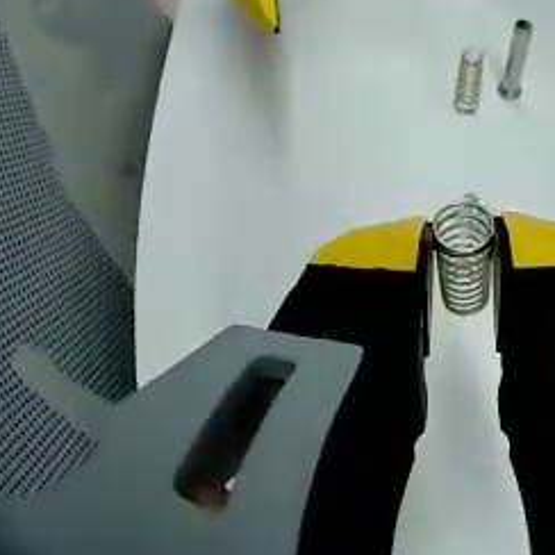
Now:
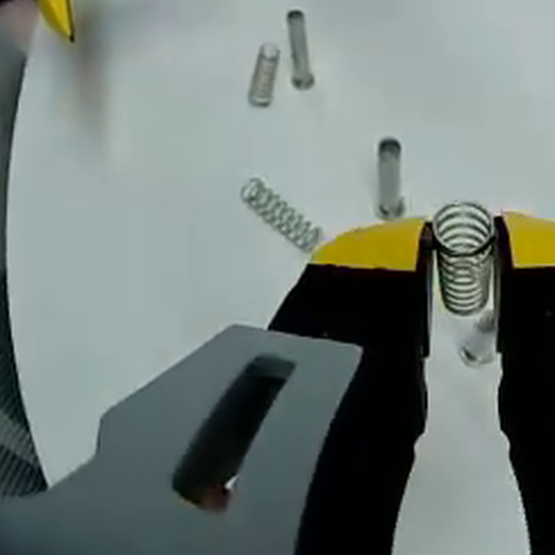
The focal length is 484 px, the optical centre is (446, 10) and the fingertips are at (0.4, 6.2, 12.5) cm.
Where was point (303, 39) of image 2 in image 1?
[523, 51]
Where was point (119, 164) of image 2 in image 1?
[300, 162]
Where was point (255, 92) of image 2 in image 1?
[461, 97]
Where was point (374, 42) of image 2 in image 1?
out of view
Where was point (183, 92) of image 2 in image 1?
[375, 90]
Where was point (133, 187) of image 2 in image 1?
[318, 192]
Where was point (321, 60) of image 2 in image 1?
[525, 71]
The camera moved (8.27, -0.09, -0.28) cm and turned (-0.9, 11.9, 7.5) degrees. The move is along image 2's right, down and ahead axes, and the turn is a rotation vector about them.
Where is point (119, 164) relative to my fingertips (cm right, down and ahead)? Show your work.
Same point in image 1: (300, 162)
Lens distortion: too large to triangulate
Estimated depth ≈ 24.8 cm
Right of the camera ≈ -21.1 cm
Down from the camera ≈ 9.9 cm
From the fingertips = (right, down, depth) - fingertips = (-21.1, 9.9, 24.8) - (0.4, 6.2, 12.5) = (-21.5, 3.7, 12.3) cm
Is that point where the fingertips would close? no
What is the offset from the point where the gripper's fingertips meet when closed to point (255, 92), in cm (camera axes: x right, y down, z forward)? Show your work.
Same point in image 1: (461, 97)
Lens distortion: too large to triangulate
Estimated depth ≈ 31.0 cm
Right of the camera ≈ -13.0 cm
Down from the camera ≈ 5.6 cm
From the fingertips = (right, down, depth) - fingertips = (-13.0, 5.6, 31.0) - (0.4, 6.2, 12.5) = (-13.4, -0.6, 18.5) cm
Is that point where the fingertips would close? no
